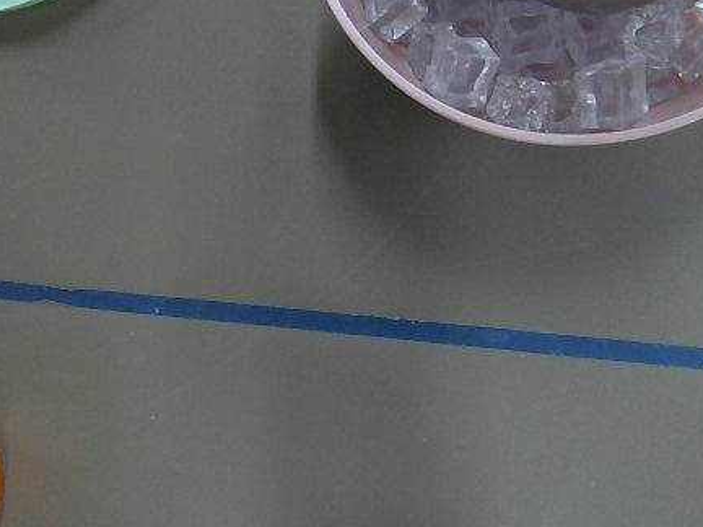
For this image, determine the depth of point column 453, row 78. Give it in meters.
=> Roughly 0.31 m.
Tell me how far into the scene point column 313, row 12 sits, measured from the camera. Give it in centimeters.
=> It's roughly 37 cm from the lens.
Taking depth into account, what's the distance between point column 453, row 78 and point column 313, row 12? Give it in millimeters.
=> I'd say 97 mm.
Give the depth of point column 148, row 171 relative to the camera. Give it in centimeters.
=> That's 38 cm.
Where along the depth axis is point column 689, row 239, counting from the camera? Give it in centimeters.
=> That's 35 cm.
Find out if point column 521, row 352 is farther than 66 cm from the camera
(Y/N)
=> N
